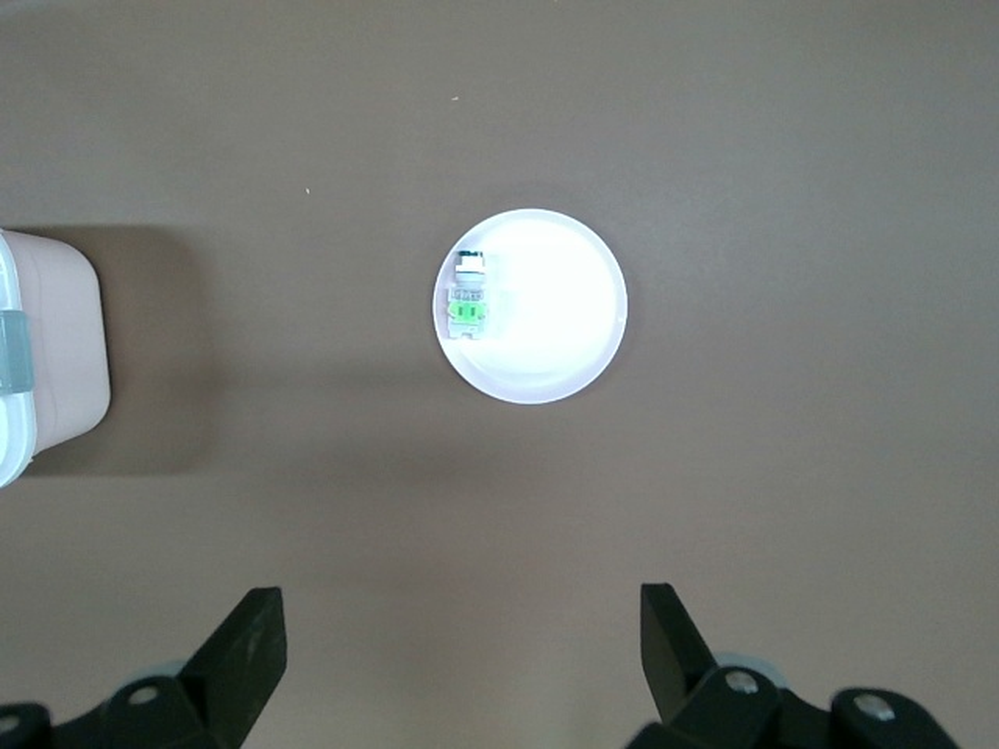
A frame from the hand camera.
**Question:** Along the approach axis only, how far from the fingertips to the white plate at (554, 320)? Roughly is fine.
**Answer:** 0.43 metres

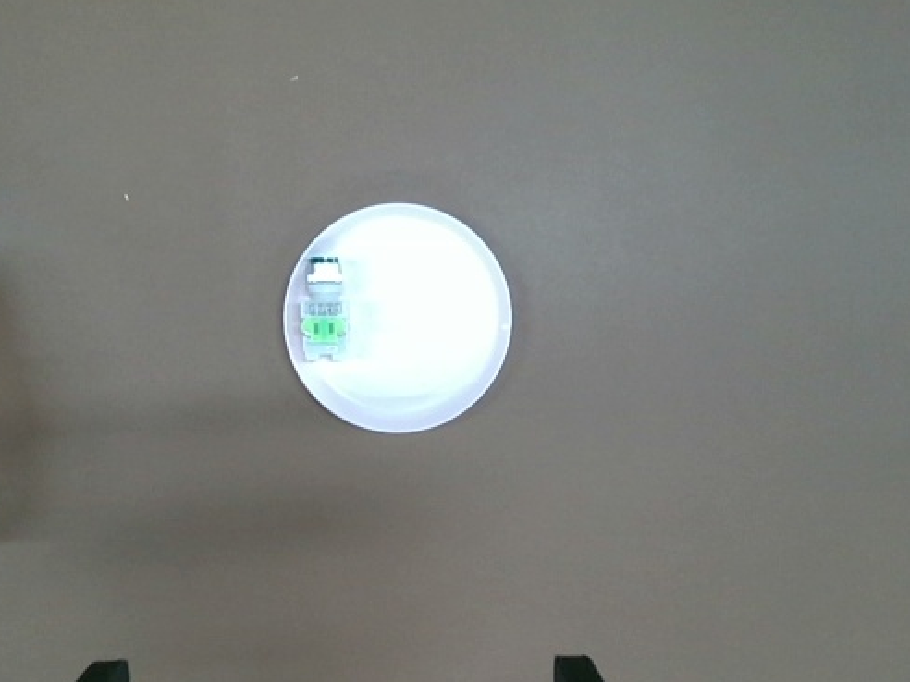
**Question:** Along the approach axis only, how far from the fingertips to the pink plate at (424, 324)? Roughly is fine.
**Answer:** 0.44 metres

